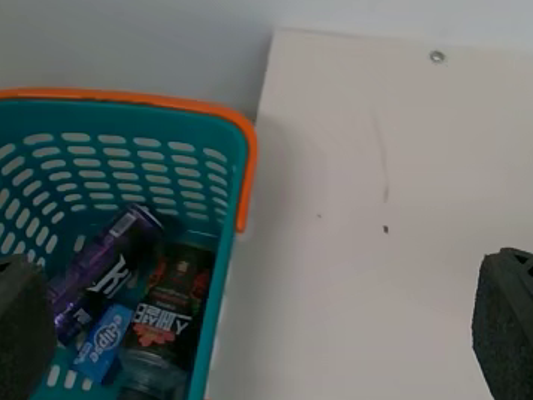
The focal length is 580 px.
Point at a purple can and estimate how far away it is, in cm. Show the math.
Location: (100, 270)
Edges: (81, 252), (119, 290)
Size in pixels = sqrt((119 - 81)^2 + (290 - 252)^2) = 54 px
Physical size ≈ 5.2 cm
Distance = focal length * physical size / size in pixels = 580 * 5.2 / 54 = 55.9 cm
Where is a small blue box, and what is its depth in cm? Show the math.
Location: (100, 347)
Edges: (87, 374), (121, 305)
Size in pixels = sqrt((121 - 87)^2 + (374 - 305)^2) = 77 px
Physical size ≈ 7.2 cm
Distance = focal length * physical size / size in pixels = 580 * 7.2 / 77 = 54.2 cm
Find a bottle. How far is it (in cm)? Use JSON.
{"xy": [160, 345], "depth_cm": 51.7}
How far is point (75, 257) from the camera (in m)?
0.57
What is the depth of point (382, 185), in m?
0.52
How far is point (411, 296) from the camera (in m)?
0.47
